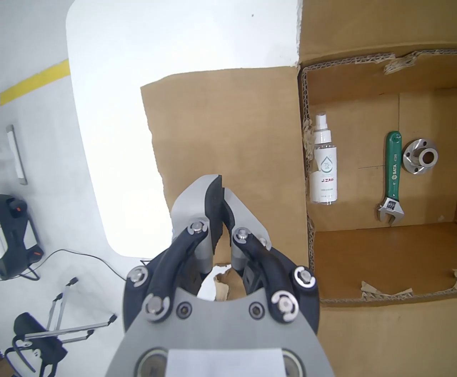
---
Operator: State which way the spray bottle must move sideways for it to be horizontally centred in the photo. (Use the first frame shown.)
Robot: Left.
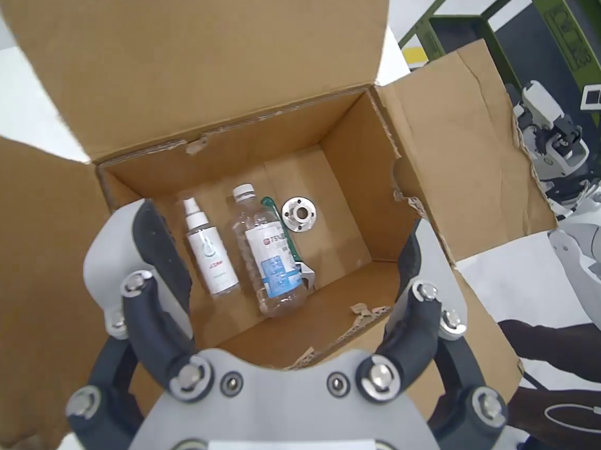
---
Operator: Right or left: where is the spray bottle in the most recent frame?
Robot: Left.
